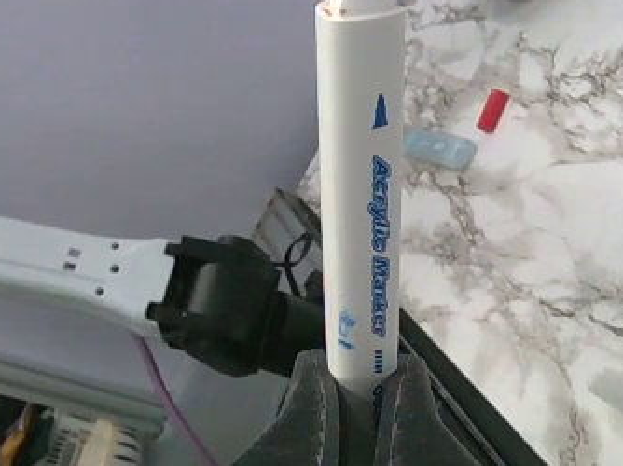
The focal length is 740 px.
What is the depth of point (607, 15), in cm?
47.5
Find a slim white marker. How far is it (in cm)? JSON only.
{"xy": [357, 21], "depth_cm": 9.7}
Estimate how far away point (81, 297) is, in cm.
48.4
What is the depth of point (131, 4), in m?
0.693
